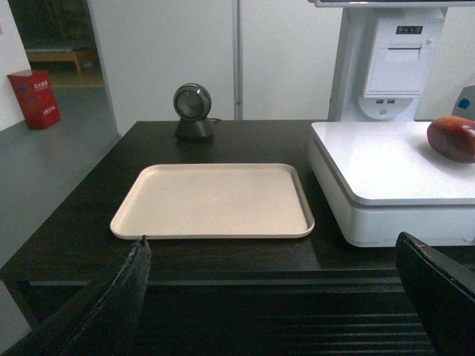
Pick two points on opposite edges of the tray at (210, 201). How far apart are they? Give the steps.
Physical size ≈ 30.3 cm
Opposite edges: (123, 202), (305, 200)
Apparent size = √((305 − 123)² + (202 − 200)²) = 182 px
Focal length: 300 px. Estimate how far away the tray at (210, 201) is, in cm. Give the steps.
Depth = focal length × physical size / apparent size = 300 × 30.3 / 182 = 49.9 cm
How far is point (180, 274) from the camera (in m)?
0.379
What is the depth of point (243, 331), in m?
0.417
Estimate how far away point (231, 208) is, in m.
0.492
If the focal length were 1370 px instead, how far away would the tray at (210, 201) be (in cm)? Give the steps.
Depth = focal length × physical size / apparent size = 1370 × 30.3 / 182 = 228.1 cm
